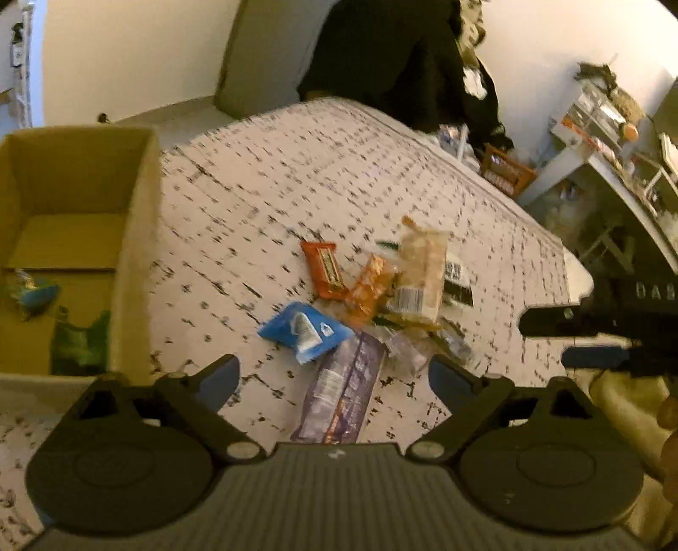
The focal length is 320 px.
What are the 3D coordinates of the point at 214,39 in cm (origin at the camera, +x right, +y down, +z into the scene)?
(-56.1, -112.0, 105.2)

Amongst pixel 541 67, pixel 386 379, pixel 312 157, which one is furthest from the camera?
pixel 541 67

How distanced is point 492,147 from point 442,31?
0.284 meters

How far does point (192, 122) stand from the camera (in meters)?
1.212

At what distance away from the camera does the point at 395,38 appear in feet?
1.582

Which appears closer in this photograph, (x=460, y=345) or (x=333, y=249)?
(x=460, y=345)

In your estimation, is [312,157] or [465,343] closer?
[465,343]

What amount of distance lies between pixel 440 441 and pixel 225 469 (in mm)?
47

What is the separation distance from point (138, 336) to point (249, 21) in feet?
5.076

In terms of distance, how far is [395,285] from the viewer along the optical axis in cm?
24.5

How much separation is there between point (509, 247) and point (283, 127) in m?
0.403

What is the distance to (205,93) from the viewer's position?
50.33 inches

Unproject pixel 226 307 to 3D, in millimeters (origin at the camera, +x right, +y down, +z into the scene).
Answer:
(-85, 20, 235)

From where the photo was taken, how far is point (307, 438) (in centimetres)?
16.7

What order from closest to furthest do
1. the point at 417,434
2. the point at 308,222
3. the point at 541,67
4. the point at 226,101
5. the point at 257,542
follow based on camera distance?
the point at 257,542 → the point at 417,434 → the point at 308,222 → the point at 541,67 → the point at 226,101

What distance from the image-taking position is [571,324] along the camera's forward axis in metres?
0.125

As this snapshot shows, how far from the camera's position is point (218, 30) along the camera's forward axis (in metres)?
1.022

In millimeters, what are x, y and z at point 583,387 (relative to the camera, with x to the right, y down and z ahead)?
(272, 115, 253)

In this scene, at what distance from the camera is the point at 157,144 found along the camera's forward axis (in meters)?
0.193

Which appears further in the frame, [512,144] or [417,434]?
[512,144]

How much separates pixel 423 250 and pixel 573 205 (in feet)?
2.824

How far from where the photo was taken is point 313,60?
622 mm

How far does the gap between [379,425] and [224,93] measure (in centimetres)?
164.6
